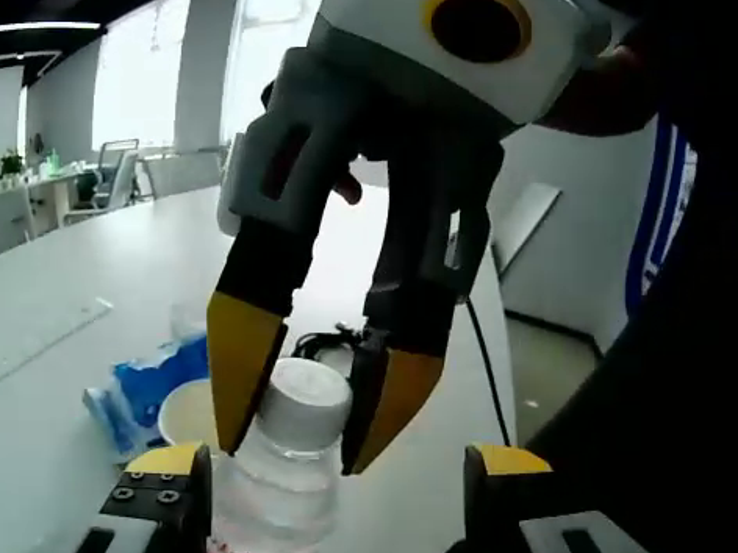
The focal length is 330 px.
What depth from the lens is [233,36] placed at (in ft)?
7.17

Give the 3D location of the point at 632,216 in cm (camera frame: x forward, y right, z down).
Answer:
(168.2, 178.1, -42.6)

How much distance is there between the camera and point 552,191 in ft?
5.93

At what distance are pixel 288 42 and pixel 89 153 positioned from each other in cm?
317.9

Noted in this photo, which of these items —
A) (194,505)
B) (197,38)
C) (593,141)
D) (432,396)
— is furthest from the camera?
(197,38)

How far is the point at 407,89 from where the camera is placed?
8.3 cm

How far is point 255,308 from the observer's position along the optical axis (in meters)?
0.09

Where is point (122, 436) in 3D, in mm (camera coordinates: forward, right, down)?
(218, -229, 148)

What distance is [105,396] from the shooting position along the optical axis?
0.783 ft

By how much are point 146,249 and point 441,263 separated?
2.381 feet

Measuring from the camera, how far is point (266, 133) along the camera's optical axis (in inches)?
3.37

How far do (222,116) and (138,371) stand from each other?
2966 mm

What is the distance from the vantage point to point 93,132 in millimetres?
2934

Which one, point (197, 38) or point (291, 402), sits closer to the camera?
point (291, 402)

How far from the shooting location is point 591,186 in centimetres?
174.3

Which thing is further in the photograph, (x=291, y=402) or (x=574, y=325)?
(x=574, y=325)

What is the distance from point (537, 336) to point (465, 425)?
6.680 feet

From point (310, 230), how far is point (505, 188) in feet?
7.01

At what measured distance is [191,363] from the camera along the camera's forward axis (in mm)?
269

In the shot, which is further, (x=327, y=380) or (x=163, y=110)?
(x=163, y=110)

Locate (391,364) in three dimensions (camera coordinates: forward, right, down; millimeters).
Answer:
(102, 7, 28)

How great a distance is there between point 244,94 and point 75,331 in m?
2.79

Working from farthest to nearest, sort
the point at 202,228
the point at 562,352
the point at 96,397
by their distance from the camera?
the point at 562,352, the point at 202,228, the point at 96,397
